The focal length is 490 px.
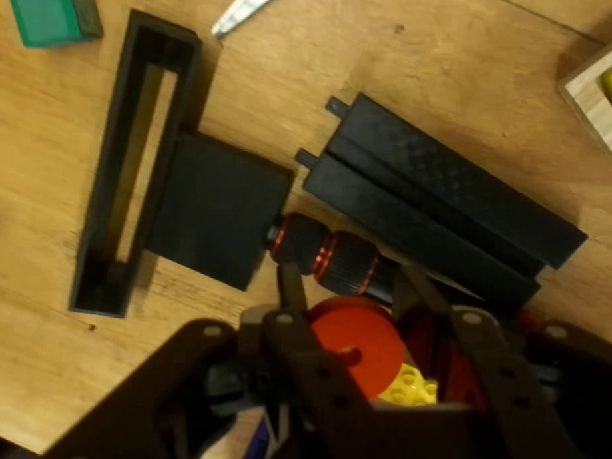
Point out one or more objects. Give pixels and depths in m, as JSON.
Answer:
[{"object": "orange disc", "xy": [366, 353], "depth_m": 0.164}]

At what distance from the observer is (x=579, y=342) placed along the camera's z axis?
12.2cm

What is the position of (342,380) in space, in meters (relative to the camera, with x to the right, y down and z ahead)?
(0.007, 0.029, 0.096)

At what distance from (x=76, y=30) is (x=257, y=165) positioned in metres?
0.125

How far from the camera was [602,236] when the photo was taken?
30.6cm

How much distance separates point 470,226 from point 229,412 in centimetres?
22.2

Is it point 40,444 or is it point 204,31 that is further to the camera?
point 40,444

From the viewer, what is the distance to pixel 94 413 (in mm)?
88

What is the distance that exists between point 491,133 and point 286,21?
0.134m

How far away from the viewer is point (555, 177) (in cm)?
29.7

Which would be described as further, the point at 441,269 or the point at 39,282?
the point at 39,282

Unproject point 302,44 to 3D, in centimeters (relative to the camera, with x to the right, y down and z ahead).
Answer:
(-0.2, -10.6, 28.3)

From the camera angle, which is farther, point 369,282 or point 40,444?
point 40,444

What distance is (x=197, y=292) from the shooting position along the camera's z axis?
0.345 metres

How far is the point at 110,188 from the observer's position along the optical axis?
0.981 feet

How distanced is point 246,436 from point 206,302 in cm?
12.4

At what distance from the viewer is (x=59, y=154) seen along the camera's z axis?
31.7cm

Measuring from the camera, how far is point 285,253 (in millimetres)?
284
